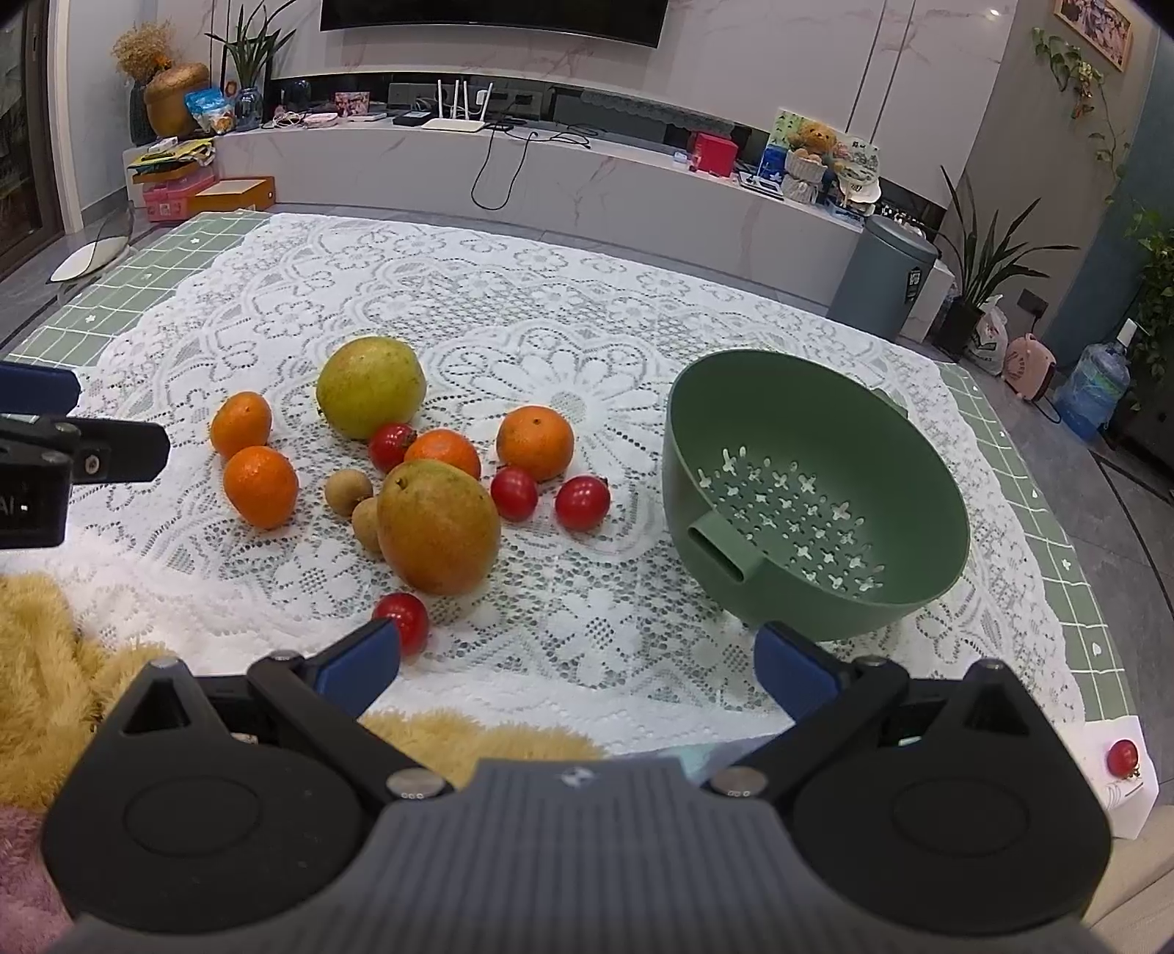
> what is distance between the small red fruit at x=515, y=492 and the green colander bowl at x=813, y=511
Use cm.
21.4 cm
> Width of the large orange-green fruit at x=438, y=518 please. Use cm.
5.7 cm
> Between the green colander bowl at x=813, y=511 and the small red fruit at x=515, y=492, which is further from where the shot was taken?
the green colander bowl
